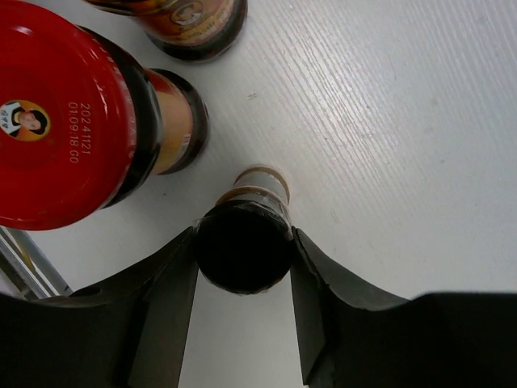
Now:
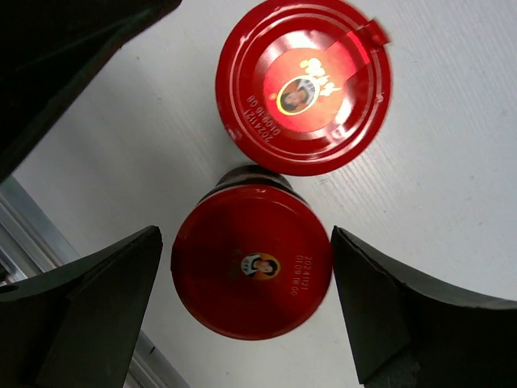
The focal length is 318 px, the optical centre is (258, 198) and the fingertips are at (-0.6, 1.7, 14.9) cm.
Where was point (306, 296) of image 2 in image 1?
[93, 164]
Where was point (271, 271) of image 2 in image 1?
[39, 128]
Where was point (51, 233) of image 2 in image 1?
out of view
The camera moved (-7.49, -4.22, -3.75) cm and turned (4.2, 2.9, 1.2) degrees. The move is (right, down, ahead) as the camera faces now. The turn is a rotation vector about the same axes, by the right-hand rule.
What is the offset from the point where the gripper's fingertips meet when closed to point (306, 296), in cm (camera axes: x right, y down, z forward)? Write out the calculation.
In image 1: (93, 164)
Lens distortion: small
Without the rotation = (93, 164) rotated by (-4.2, -2.9, -1.2) degrees = (72, 191)
Disparity in x = 72 − 306 = -234 px
Pixels from centre = 72 − 258 = -186 px
Depth = (focal length × move right − pixels from centre × move ahead) / disparity = (318 × (-7.49) − (-186) × (-3.75)) / (-234) = (-2381.82 − 697.5) / (-234) = -3079.32 / (-234) = 13.2 cm
Right of the camera = (x − centre x) × depth / focal length = (306 − 258) × 13.2 / 318 = 2.0 cm
Down from the camera = (y − centre y) × depth / focal length = (296 − 198) × 13.2 / 318 = 4.1 cm
From the fingertips = (right, down, depth) − fingertips = (2.0, 4.1, 13.2) − (-0.6, 1.7, 14.9) = (2.6, 2.4, -1.7) cm
Would closing now pinch that exact spot? maybe
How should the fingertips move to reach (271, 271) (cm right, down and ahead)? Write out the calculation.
In image 1: (39, 128)
Lens distortion: small
Without the rotation = (39, 128) rotated by (-4.2, -2.9, -1.2) degrees = (16, 155)
Disparity in x = 16 − 271 = -255 px
Pixels from centre = 16 − 258 = -242 px
Depth = (focal length × move right − pixels from centre × move ahead) / disparity = (318 × (-7.49) − (-242) × (-3.75)) / (-255) = (-2381.82 − 907.5) / (-255) = -3289.32 / (-255) = 12.9 cm
Right of the camera = (x − centre x) × depth / focal length = (271 − 258) × 12.9 / 318 = 0.5 cm
Down from the camera = (y − centre y) × depth / focal length = (271 − 198) × 12.9 / 318 = 3.0 cm
From the fingertips = (right, down, depth) − fingertips = (0.5, 3.0, 12.9) − (-0.6, 1.7, 14.9) = (1.1, 1.3, -2.0) cm
Would closing now pinch that exact spot? yes
